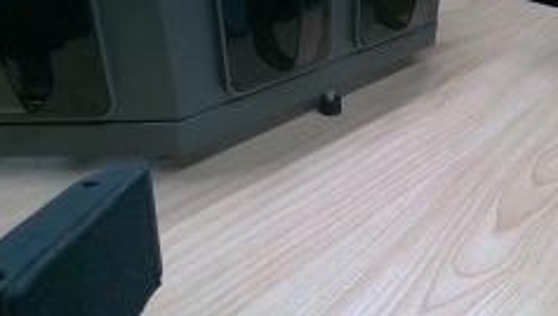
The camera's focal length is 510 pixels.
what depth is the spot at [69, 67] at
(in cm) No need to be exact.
27 cm.
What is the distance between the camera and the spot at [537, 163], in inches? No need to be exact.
12 in.
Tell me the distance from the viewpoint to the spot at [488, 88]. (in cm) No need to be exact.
40 cm.
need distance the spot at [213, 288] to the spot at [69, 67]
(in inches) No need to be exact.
5 in.
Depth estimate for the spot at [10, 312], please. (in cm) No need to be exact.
6 cm.
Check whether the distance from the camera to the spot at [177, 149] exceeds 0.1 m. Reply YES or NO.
YES.
